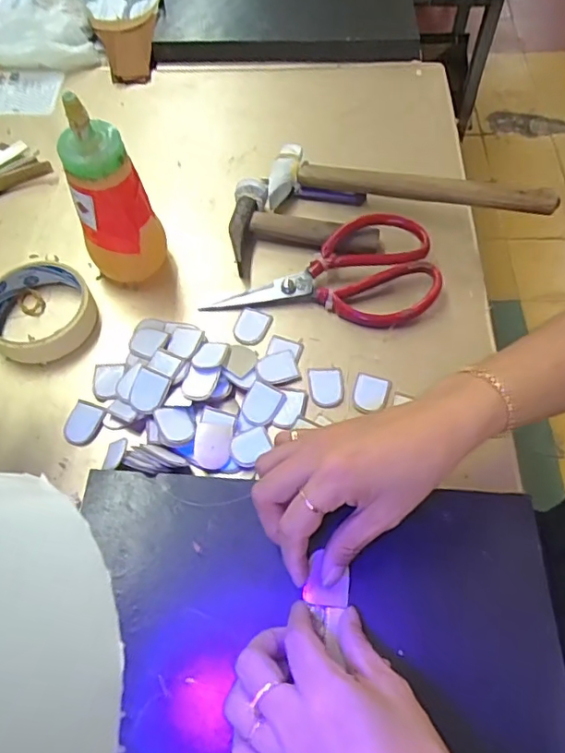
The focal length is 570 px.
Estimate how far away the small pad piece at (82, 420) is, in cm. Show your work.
Edges: (92, 403), (74, 445)
Physical size ≈ 3.5 cm
Size in pixels = √((92 − 74)² + (445 − 403)²) = 46 px
Distance = focal length × physical size / size in pixels = 570 × 3.5 / 46 = 43.4 cm
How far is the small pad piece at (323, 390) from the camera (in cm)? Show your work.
Edges: (325, 368), (325, 408)
Physical size ≈ 3.1 cm
Size in pixels = 408 − 368 = 40 px
Distance = focal length × physical size / size in pixels = 570 × 3.1 / 40 = 44.2 cm
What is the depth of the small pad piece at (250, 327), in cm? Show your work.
Edges: (258, 310), (243, 345)
Physical size ≈ 3.1 cm
Size in pixels = √((258 − 243)² + (345 − 310)²) = 38 px
Distance = focal length × physical size / size in pixels = 570 × 3.1 / 38 = 46.5 cm
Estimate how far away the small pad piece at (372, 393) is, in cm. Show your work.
Edges: (365, 374), (365, 413)
Physical size ≈ 3.0 cm
Size in pixels = 413 − 374 = 39 px
Distance = focal length × physical size / size in pixels = 570 × 3.0 / 39 = 43.8 cm
